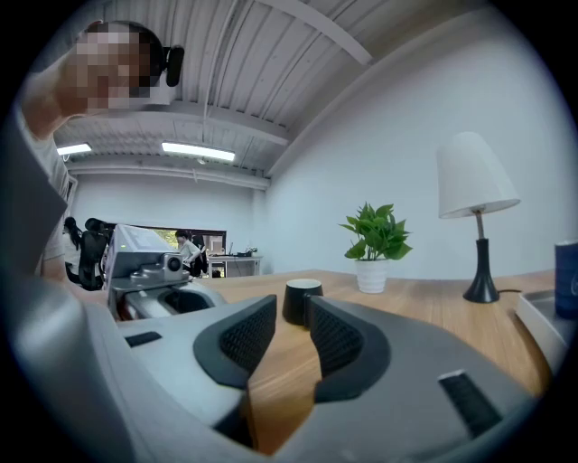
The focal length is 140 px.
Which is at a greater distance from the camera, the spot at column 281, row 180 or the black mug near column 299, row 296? spot at column 281, row 180
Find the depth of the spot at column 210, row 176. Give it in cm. 261.5
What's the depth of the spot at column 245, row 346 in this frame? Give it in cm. 6.5
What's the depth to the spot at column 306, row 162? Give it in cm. 184.9
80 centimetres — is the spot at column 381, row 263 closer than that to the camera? yes
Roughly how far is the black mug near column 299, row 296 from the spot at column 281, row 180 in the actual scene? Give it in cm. 256.1
